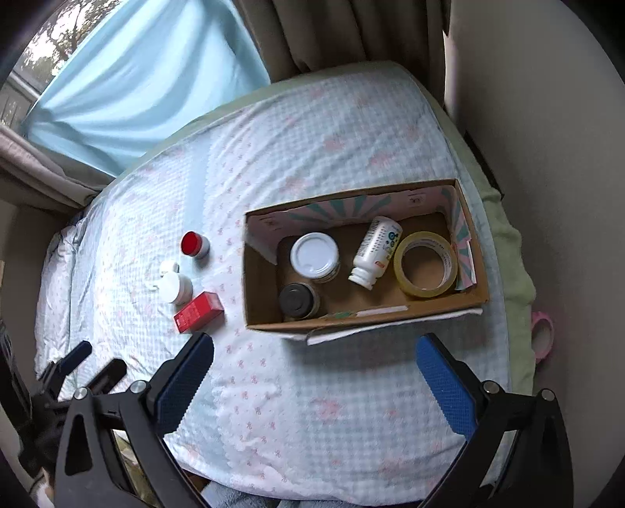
Prompt: Between the surface at (x=333, y=451) and the surface at (x=365, y=172), which is further from where the shot was taken? Answer in a sentence.
Response: Seen from the camera, of the surface at (x=365, y=172) and the surface at (x=333, y=451) the further one is the surface at (x=365, y=172).

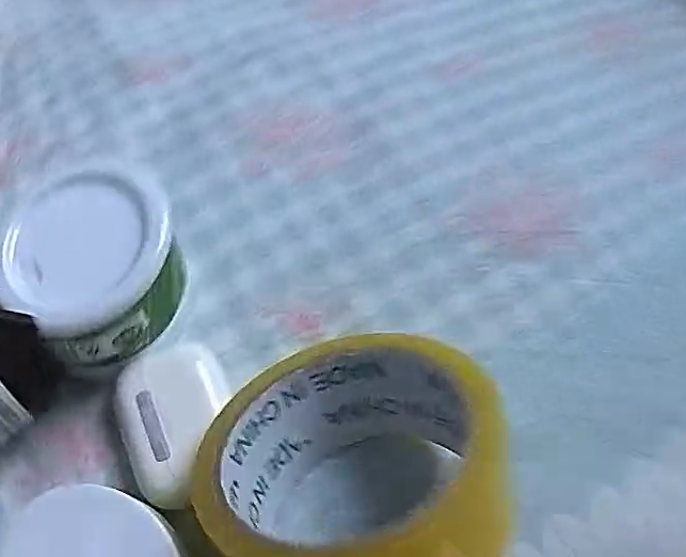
Prompt: Between the surface at (x=15, y=44) and the surface at (x=291, y=482), which is further from where the shot was taken? Answer in a sentence.
Response: Seen from the camera, of the surface at (x=291, y=482) and the surface at (x=15, y=44) the further one is the surface at (x=15, y=44).

